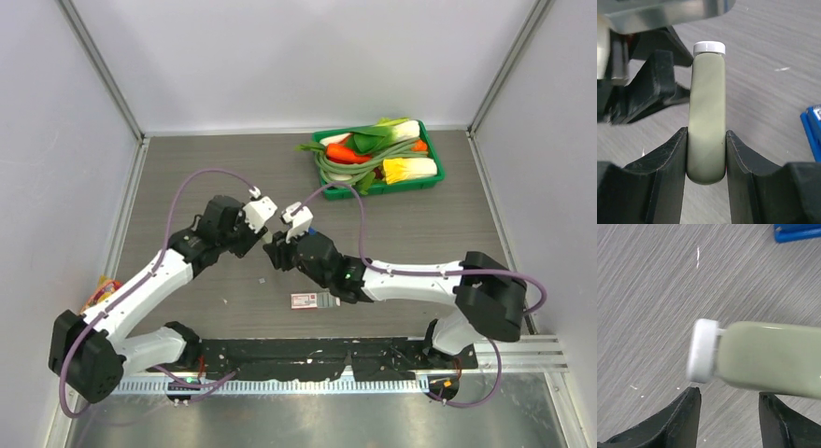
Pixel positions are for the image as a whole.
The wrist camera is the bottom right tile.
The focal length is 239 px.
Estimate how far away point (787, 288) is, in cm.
25.1
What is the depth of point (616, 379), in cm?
32.5
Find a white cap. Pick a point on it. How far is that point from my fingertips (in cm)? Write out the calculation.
Where the fingertips would meet: pixel (728, 392), depth ≈ 14.9 cm
White cap: pixel (703, 351), depth ≈ 9.9 cm
Ahead = object depth - fingertip depth = 9.9 - 14.9 = -5.0 cm
Right of the fingertips ≈ -0.9 cm
Down from the fingertips ≈ -2.3 cm
Distance = √(ahead² + right² + down²) = √((-5.0)² + (-0.9)² + (-2.3)²) = 5.6 cm
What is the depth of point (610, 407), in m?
0.333
